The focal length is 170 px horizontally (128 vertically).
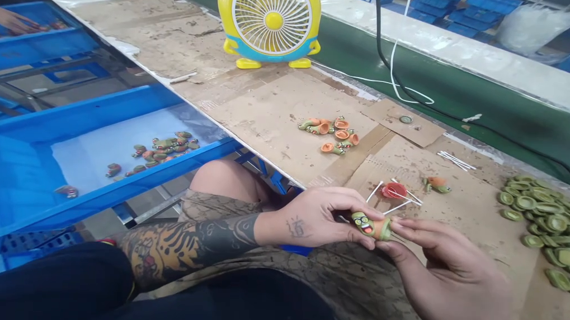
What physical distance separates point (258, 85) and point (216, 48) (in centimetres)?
27.0

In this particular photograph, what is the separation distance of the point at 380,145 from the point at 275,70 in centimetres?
41.7

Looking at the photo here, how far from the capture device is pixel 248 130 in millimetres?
407

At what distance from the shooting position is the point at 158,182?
0.586 metres

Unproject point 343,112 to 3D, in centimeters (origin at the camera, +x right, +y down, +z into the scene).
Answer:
(15.4, -16.8, 43.4)

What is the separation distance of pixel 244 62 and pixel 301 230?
588mm

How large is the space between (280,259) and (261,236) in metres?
0.234

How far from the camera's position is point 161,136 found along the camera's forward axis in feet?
2.176

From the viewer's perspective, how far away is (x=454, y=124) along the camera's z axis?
0.437m

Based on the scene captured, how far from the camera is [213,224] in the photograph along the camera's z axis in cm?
26.3

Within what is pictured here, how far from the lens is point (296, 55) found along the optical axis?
46.9 cm

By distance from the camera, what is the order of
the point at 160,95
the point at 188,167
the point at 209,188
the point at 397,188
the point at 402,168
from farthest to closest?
1. the point at 160,95
2. the point at 188,167
3. the point at 209,188
4. the point at 402,168
5. the point at 397,188

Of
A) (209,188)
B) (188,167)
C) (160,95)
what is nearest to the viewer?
(209,188)

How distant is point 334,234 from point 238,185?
12.08 inches

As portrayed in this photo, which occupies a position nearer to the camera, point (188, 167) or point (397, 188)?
point (397, 188)

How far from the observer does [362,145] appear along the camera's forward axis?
0.394 metres

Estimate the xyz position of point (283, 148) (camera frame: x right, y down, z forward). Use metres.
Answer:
(-0.002, -0.037, 0.387)

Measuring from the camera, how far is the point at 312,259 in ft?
1.359

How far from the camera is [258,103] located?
0.440 metres

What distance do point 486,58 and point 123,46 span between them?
4.417ft

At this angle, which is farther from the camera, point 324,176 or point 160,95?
point 160,95

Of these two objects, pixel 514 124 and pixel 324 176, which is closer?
pixel 324 176

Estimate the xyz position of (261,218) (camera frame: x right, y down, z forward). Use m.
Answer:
(-0.028, 0.097, 0.240)
